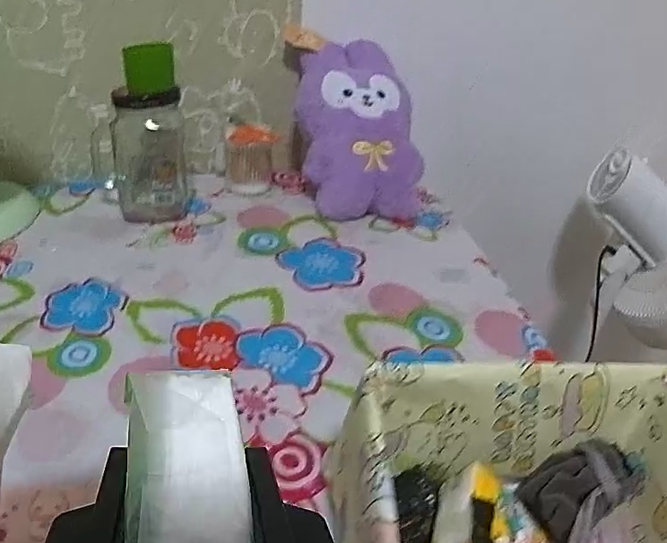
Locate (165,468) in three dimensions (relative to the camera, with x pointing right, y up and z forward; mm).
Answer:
(-29, -35, 89)

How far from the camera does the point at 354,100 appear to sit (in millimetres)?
591

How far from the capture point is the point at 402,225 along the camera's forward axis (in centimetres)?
60.4

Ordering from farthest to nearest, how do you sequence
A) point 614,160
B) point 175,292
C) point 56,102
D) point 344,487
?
point 614,160 → point 56,102 → point 175,292 → point 344,487

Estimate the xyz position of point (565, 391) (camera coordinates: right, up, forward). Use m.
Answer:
(0.125, -0.058, 0.270)

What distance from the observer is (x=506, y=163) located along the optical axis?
2.570ft

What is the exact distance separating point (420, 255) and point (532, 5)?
415mm

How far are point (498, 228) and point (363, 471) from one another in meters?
0.689

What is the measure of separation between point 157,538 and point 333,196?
527mm

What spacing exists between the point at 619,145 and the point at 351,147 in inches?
20.22

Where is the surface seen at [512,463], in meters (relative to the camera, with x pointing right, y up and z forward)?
(0.106, -0.102, 0.288)

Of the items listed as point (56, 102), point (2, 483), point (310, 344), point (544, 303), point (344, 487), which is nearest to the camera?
point (344, 487)

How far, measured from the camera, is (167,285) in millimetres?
466

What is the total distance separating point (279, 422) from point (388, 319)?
14.7 cm

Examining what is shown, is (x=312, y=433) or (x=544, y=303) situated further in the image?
(x=544, y=303)

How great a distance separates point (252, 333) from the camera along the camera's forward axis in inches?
16.63

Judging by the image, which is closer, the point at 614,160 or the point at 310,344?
the point at 310,344

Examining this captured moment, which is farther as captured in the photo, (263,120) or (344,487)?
(263,120)

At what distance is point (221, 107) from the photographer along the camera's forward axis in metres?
0.660

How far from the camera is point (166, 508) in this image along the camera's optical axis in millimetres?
83

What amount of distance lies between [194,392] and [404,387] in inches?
6.29

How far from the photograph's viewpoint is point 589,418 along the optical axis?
0.280 meters

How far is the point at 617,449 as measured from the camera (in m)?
0.263
